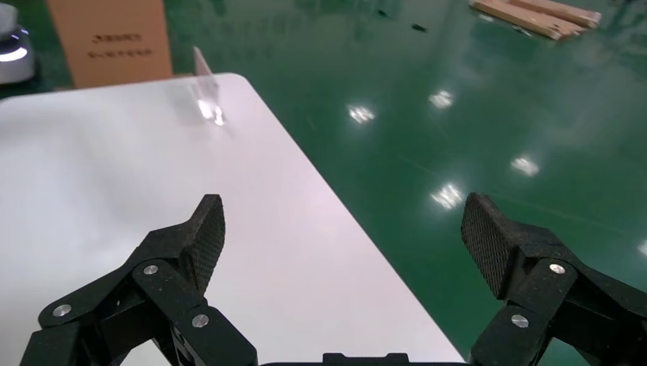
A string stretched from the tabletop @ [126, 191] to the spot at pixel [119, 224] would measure 7.8 cm.
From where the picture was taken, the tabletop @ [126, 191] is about 69.1 cm away.
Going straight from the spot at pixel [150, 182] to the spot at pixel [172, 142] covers 12.0 cm.
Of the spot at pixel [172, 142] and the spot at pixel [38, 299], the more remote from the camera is the spot at pixel [172, 142].
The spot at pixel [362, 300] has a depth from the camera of 57.3 cm.
